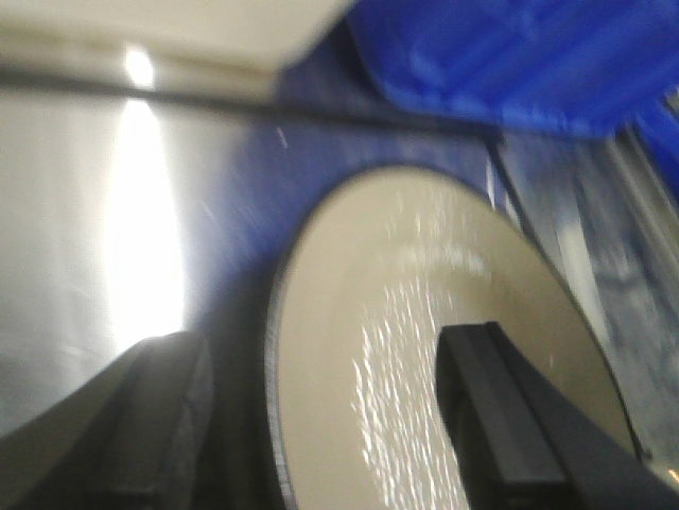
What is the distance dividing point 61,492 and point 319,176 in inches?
8.88

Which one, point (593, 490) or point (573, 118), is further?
point (573, 118)

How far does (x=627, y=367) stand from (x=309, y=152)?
1.066 feet

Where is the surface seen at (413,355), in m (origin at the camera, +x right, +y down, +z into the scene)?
(0.042, 0.060, 0.254)

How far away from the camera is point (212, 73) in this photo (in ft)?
0.847

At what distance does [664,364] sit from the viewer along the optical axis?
0.472 m

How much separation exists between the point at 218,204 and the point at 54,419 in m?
0.158

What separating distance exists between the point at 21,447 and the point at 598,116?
56.3cm

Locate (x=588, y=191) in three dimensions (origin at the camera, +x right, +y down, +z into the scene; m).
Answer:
(0.256, -0.041, 0.516)

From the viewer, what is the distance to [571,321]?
27.1 cm

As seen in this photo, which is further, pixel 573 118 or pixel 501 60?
pixel 573 118

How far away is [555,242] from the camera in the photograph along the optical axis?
42.5 cm

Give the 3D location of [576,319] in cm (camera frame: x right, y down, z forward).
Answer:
(12.9, 4.5, 27.2)

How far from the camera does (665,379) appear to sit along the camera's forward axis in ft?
1.507

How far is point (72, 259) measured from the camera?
7.29 inches

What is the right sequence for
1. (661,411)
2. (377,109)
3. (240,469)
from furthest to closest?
(661,411) > (377,109) > (240,469)

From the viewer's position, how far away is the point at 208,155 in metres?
0.239

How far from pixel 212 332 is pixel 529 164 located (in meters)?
0.345

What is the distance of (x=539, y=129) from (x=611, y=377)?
11.00 inches

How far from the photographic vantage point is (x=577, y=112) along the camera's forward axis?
0.485 meters

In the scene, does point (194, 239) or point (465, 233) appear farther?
point (465, 233)

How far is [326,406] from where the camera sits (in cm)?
20.8

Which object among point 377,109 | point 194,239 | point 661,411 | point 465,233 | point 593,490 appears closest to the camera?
point 593,490
